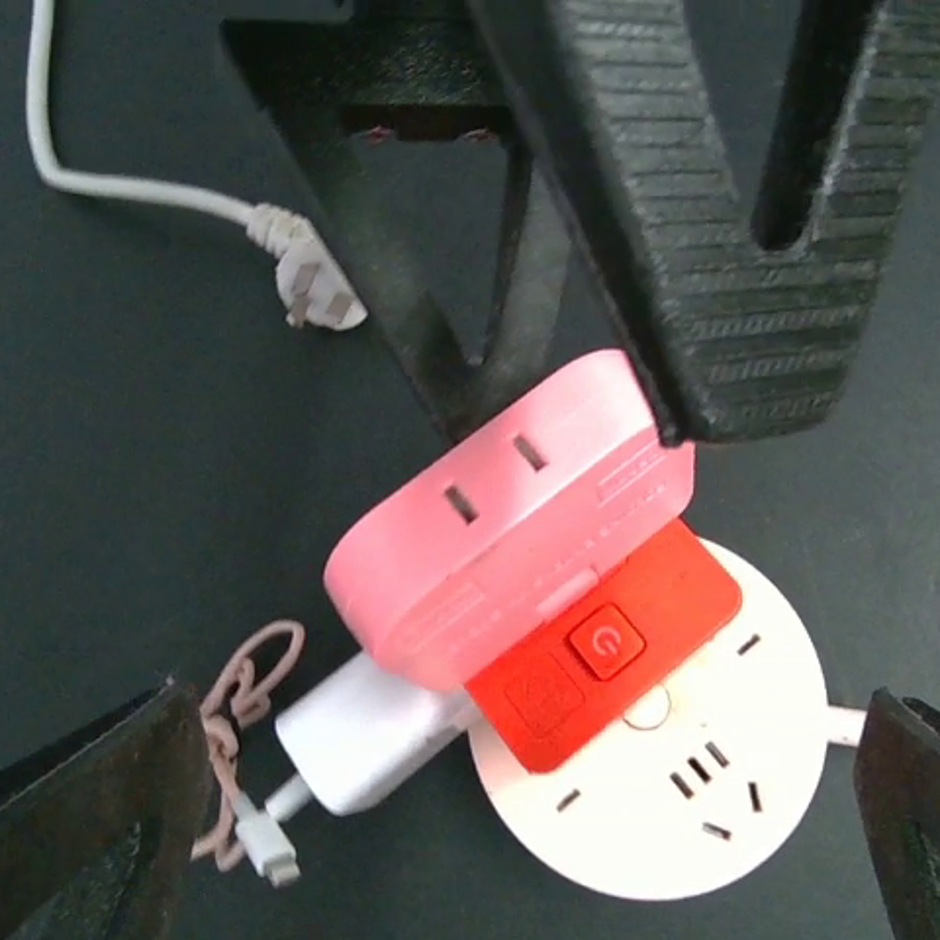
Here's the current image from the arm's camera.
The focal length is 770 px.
Q: If this image were rotated 180 degrees, on which side of the round white socket would the pink plug block at (x=508, y=529) be, left or right?
A: right
Q: If the photo were rotated 90 degrees clockwise, which would be further right: the pink plug block at (x=508, y=529) or the round white socket?
A: the pink plug block
Q: Which direction, left or right, in the image should the round white socket be carried to place it onto the pink plug block at (x=508, y=529)?
A: left
